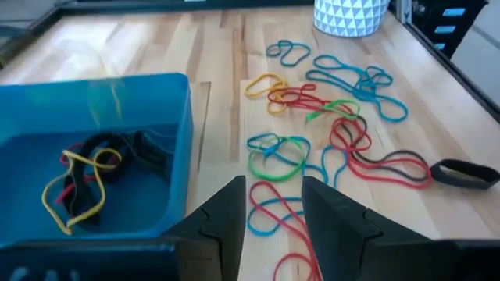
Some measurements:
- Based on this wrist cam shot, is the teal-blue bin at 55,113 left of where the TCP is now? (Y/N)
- Y
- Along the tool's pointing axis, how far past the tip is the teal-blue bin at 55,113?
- 19.7 centimetres
